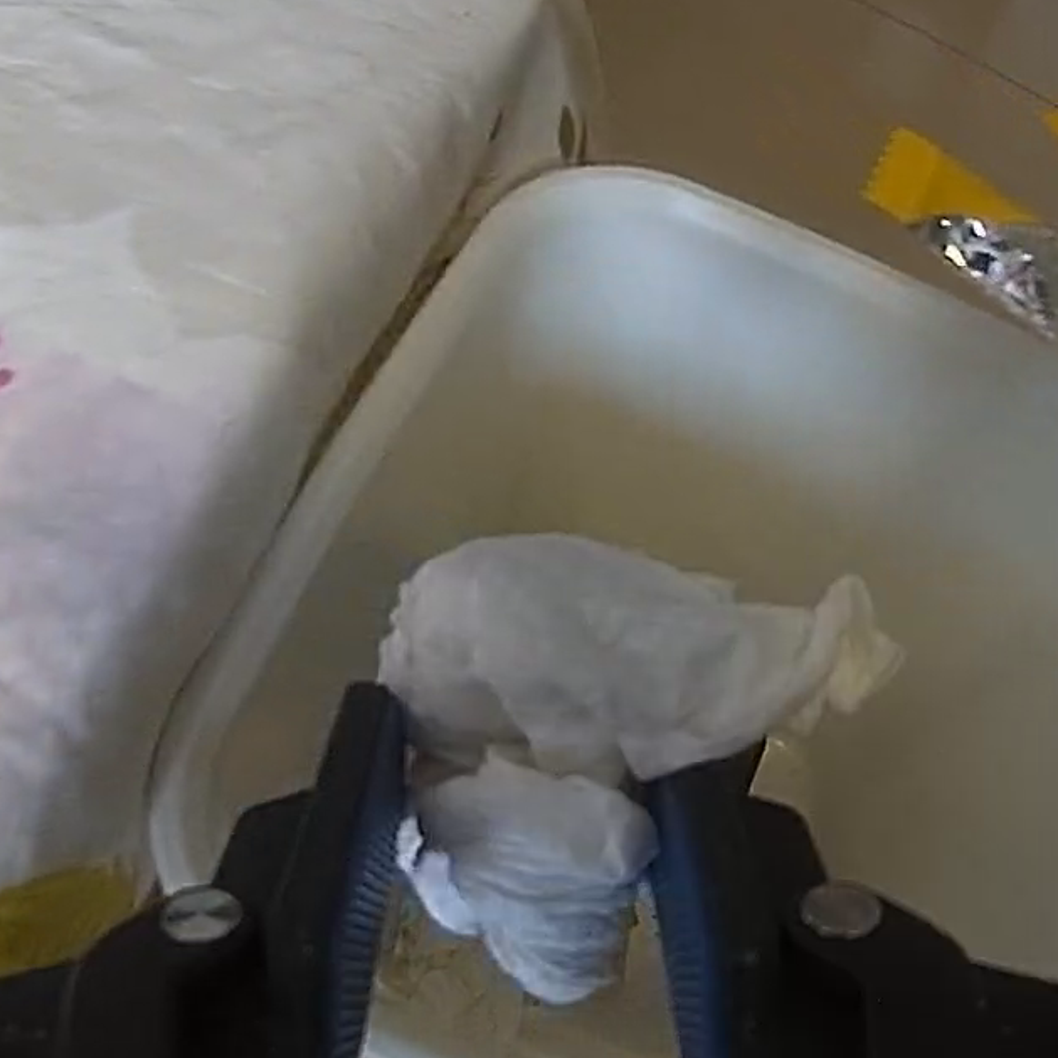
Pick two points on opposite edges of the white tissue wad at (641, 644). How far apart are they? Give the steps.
Physical span ≈ 2.7 cm
Edges: (623, 781), (653, 560)
Span in pixels = sqrt((653 - 623)^2 + (781 - 560)^2) = 223 px
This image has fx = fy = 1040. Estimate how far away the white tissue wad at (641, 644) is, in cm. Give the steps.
Distance from the camera = focal length * physical span / span in pixels = 1040 * 2.7 / 223 = 12.6 cm
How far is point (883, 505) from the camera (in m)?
0.319
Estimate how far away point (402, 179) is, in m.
0.198
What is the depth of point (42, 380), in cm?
15.7
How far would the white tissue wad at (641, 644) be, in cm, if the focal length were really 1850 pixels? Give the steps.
Distance from the camera = focal length * physical span / span in pixels = 1850 * 2.7 / 223 = 22.4 cm
